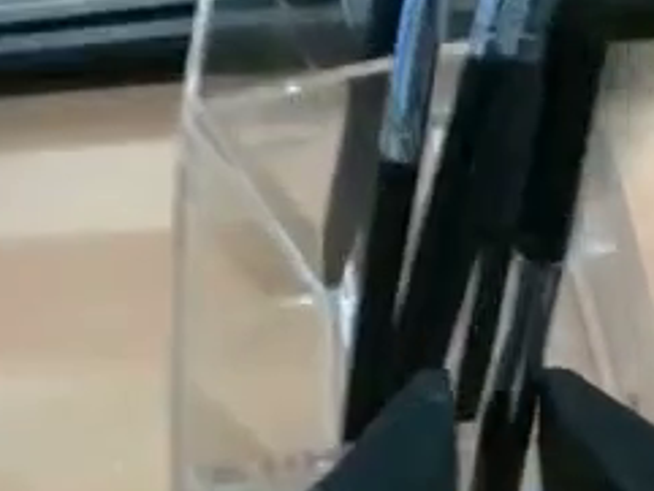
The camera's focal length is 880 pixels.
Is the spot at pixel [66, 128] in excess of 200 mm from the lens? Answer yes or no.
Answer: yes
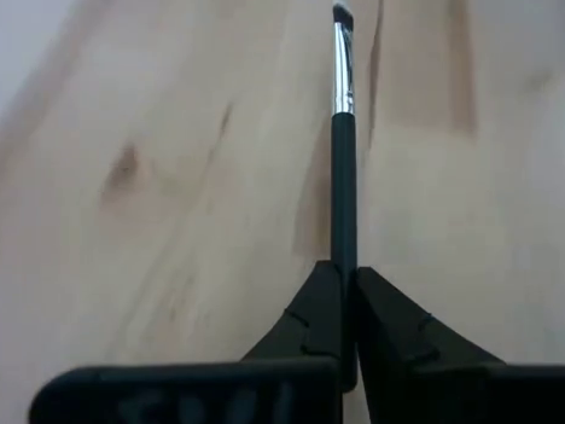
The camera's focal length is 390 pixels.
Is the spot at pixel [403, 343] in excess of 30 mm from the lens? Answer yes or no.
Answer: yes
